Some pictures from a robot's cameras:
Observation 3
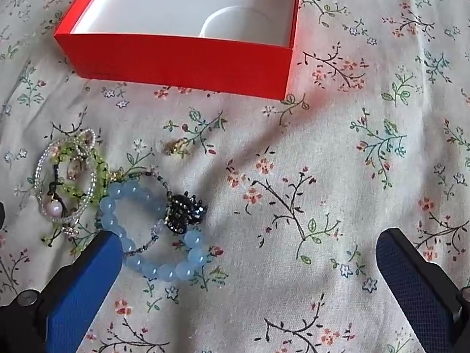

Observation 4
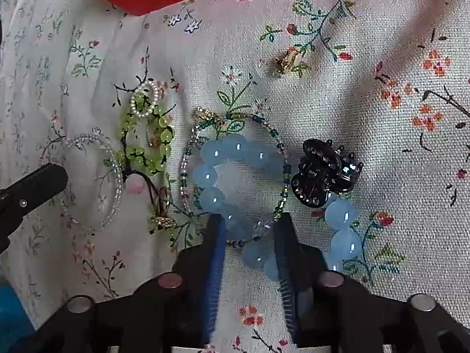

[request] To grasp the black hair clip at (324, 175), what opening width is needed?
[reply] 0.022 meters.
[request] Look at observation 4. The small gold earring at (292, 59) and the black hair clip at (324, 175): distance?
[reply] 0.049 meters.
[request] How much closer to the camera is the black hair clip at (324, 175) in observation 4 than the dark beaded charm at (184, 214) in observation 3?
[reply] 0.075 meters.
